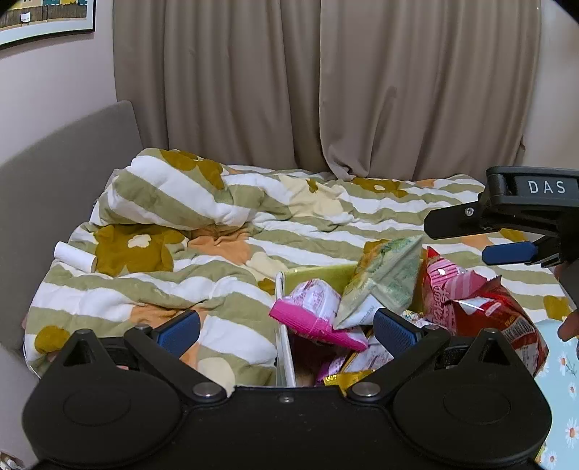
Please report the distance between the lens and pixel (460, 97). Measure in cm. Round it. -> about 97 centimeters
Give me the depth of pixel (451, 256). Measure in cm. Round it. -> about 76 centimeters
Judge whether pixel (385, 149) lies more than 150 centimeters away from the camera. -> no
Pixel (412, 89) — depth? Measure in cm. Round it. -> about 97 centimeters
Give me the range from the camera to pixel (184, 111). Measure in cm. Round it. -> about 111 centimeters
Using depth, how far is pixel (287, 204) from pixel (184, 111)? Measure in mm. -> about 749 millimeters
